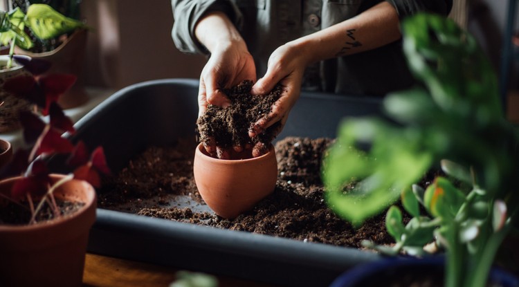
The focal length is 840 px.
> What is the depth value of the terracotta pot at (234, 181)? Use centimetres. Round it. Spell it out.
One hundred twenty-two centimetres.
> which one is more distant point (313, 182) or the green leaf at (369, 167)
Point (313, 182).
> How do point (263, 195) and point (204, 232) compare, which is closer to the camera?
Point (204, 232).
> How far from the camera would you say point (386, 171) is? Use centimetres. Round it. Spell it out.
Eighty-two centimetres.
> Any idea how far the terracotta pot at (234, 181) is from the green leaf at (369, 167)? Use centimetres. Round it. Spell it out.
Forty centimetres.
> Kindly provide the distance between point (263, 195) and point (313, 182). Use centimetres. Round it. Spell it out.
Sixteen centimetres.
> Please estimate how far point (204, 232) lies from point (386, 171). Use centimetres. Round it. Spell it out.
Twenty-nine centimetres.
